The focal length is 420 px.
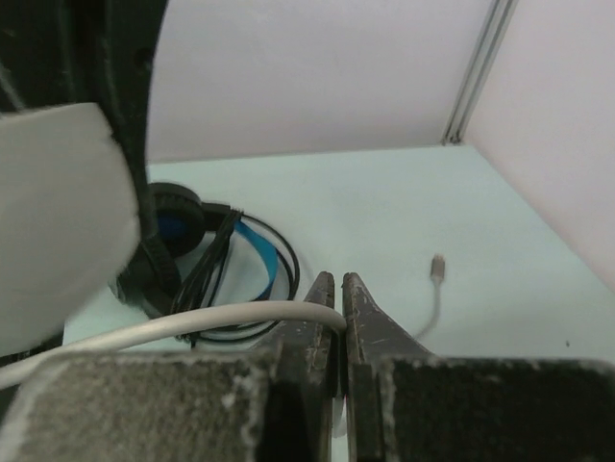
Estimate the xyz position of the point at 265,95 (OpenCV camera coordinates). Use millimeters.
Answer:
(-71, -234, 724)

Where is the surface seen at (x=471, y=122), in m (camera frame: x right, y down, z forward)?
(0.341, -0.225, 0.833)

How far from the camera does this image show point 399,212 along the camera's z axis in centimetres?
64.6

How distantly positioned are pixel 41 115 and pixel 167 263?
348 mm

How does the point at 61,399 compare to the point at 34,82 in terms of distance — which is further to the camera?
the point at 34,82

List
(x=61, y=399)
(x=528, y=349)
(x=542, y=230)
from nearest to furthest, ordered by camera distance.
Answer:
(x=61, y=399) < (x=528, y=349) < (x=542, y=230)

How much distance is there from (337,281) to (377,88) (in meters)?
0.42

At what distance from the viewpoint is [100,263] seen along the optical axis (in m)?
0.11

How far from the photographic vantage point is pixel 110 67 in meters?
0.13

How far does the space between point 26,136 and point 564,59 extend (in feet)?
2.40

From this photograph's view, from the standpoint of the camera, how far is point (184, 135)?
28.94 inches

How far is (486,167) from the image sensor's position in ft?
2.52

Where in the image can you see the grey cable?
(171, 332)

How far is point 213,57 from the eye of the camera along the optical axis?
2.153 feet

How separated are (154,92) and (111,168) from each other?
617mm

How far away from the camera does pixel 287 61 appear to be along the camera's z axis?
69.0 cm

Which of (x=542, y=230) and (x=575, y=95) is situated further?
(x=542, y=230)

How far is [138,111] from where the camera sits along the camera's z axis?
15.2cm
